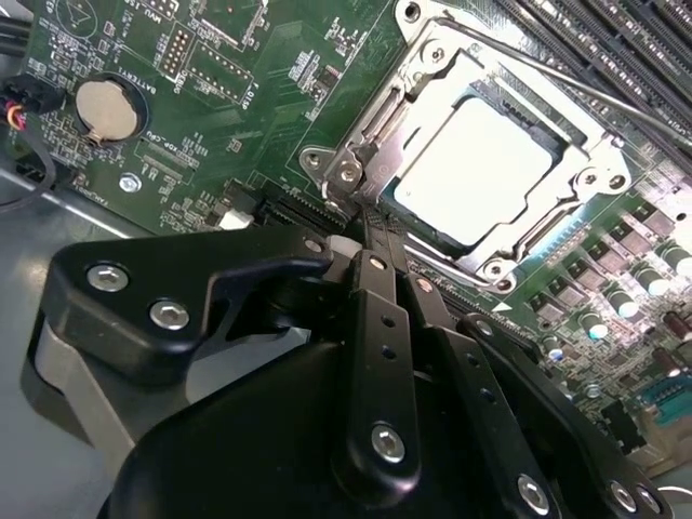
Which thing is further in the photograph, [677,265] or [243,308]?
[677,265]

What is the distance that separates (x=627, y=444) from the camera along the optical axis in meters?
0.199

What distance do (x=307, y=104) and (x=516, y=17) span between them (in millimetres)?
68

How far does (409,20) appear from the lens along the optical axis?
128 millimetres

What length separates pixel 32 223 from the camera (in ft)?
0.480

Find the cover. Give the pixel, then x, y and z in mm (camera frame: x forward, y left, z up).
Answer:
(509,173), at (145, -56, 28)

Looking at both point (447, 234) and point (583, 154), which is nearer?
point (583, 154)

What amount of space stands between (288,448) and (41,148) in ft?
0.448

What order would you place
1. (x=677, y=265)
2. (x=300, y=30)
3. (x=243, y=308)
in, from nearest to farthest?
(x=243, y=308) < (x=300, y=30) < (x=677, y=265)

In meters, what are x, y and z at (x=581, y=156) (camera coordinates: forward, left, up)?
(0.141, -0.078, 0.034)

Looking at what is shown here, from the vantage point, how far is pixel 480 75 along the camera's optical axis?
130mm

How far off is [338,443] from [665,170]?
15.5 centimetres

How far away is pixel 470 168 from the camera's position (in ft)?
0.472

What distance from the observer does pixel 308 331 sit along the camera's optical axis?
119mm

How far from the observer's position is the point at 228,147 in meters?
0.152

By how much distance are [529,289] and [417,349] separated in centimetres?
9.6

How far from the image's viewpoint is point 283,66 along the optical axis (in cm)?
13.7

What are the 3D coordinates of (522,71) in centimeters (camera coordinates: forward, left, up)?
(13.2, -5.6, 5.8)
